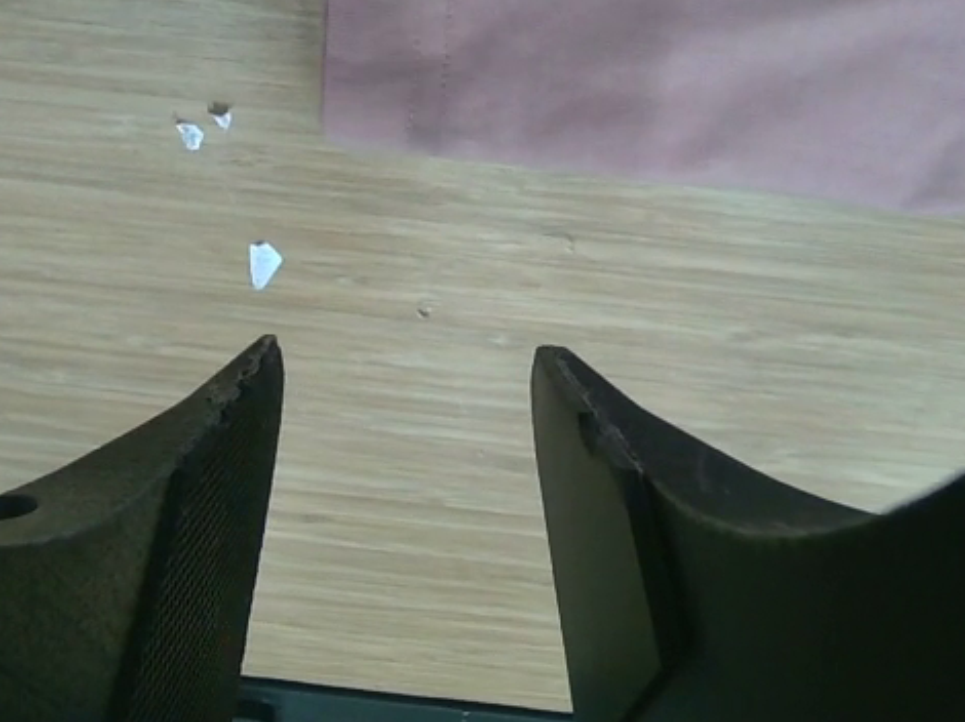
Would a small pan to the right move the white scrap near [267, 261] closer to the edge of the picture? yes
If the image were mistakenly rotated 180 degrees, which side of centre would the white scrap near [267, 261] land on, left or right? right
